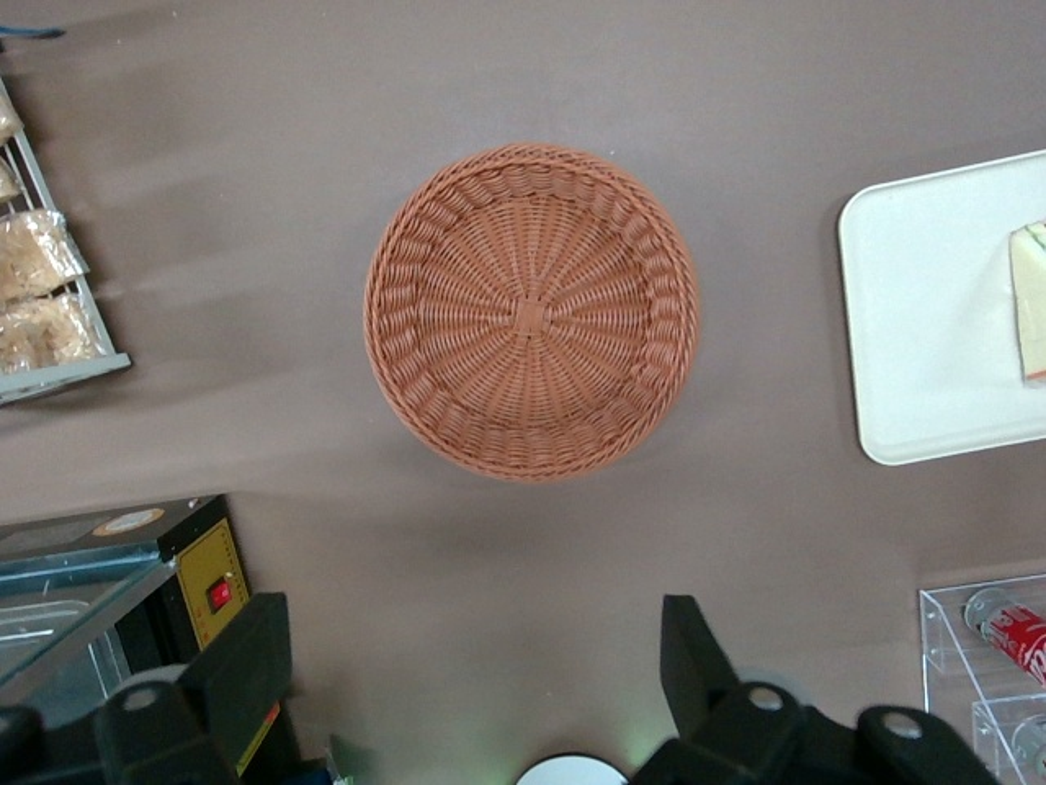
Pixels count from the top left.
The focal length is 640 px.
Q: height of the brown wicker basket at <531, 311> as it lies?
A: 0.059 m
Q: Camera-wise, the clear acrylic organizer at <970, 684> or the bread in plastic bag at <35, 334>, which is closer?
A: The bread in plastic bag
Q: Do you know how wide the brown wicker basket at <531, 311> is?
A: 0.292 m
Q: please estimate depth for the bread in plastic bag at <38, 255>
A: 0.567 m
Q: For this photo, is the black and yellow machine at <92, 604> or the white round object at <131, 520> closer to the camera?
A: The black and yellow machine
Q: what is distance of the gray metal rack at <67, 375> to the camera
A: 0.562 m
